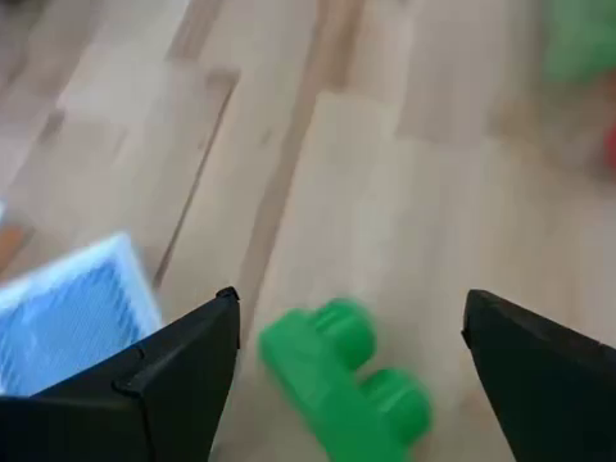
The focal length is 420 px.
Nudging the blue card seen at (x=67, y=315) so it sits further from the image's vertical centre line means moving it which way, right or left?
left
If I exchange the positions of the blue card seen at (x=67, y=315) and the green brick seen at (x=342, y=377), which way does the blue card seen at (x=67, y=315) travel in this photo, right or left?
right
